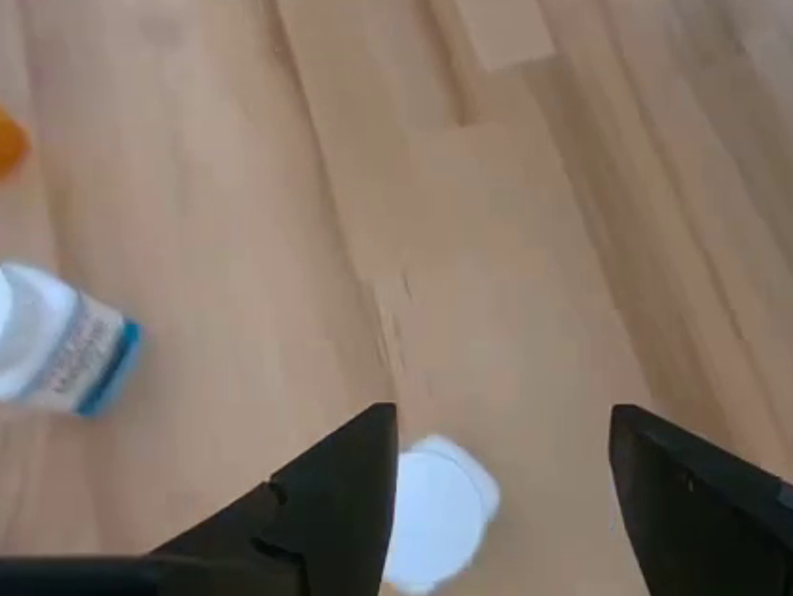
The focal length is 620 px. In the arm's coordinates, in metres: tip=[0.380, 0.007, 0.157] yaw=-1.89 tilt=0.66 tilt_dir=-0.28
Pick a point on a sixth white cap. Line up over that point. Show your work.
Sixth white cap: pixel (429, 517)
Going straight down, the gripper lands at: (486, 473)
Offset right in the picture ~ -0.020 m
Offset up in the picture ~ -0.017 m
Picture right, in the arm's axes = (cos(yaw), sin(yaw)) = (cos(-1.89), sin(-1.89)) = (-0.314, -0.949)
Picture up, in the arm's axes = (-sin(yaw), cos(yaw)) = (0.949, -0.314)
Move = offset right * picture right + offset up * picture up = -0.020 * (-0.314, -0.949) + (-0.017) * (0.949, -0.314) = (-0.010, 0.024) m
Goal = tip + move = (0.380, 0.007) + (-0.010, 0.024) = (0.370, 0.031) m
Distance to move = sqrt((-0.010)**2 + 0.024**2) = 0.026 m
Lined up before the move (within 0.02 m)? 0.026 >= 0.02, so no
